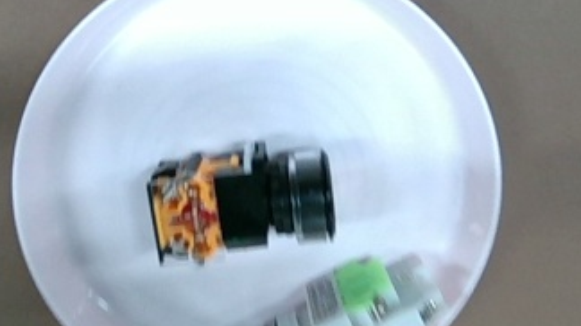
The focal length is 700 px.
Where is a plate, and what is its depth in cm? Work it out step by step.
Position in the image: (280, 49)
Endpoints: (13, 181), (499, 181)
Size in the image = 499 - 13 = 486 px
Actual size ≈ 18.6 cm
Depth = focal length * actual size / size in the image = 700 * 18.6 / 486 = 26.8 cm
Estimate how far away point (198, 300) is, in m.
0.290
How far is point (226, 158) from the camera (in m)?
0.268
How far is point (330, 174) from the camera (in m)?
0.258
